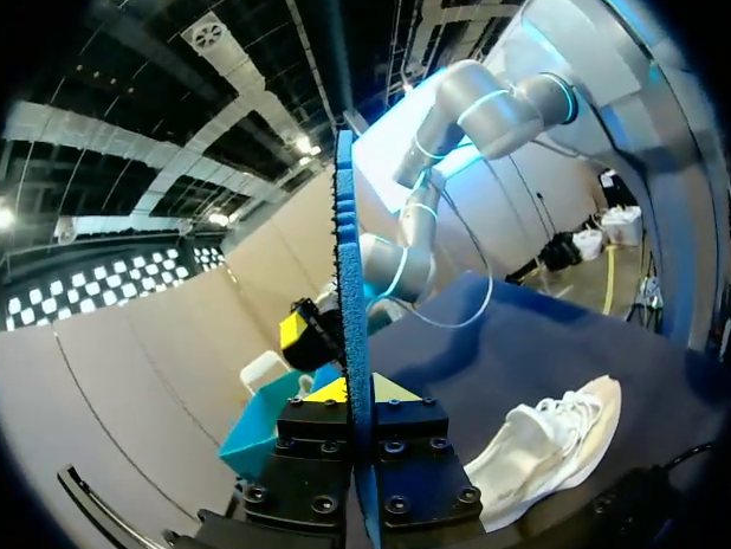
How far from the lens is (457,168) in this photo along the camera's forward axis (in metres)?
1.483

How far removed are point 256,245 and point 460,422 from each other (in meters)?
2.647

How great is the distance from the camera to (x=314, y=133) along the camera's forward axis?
18.312 feet

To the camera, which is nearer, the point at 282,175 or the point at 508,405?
the point at 508,405

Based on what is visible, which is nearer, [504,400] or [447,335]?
[504,400]

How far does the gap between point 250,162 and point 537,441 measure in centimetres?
667.9

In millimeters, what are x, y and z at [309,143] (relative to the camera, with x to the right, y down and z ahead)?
(-1450, -3404, 5765)

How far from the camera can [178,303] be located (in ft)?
6.391

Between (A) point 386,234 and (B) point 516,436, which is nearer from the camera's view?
(B) point 516,436

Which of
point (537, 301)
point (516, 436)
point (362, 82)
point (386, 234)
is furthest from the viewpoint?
point (362, 82)

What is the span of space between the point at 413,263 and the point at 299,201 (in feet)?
6.819

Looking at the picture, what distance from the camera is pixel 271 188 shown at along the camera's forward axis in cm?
616.5

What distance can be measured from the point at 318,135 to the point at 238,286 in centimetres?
479.3

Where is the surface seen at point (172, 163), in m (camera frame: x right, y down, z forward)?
(-3.705, -2.154, 3.386)

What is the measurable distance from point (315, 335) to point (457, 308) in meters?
0.644

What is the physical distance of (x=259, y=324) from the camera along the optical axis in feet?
9.309

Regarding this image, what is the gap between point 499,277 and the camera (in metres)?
2.140

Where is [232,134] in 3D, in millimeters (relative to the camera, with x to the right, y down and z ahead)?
(-2808, -2992, 4154)

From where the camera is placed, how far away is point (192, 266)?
5.539m

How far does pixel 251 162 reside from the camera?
5328 millimetres

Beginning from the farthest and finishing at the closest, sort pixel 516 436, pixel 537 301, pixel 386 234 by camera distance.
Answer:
pixel 386 234 > pixel 537 301 > pixel 516 436

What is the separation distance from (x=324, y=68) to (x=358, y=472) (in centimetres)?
559.4

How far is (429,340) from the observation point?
76.0cm
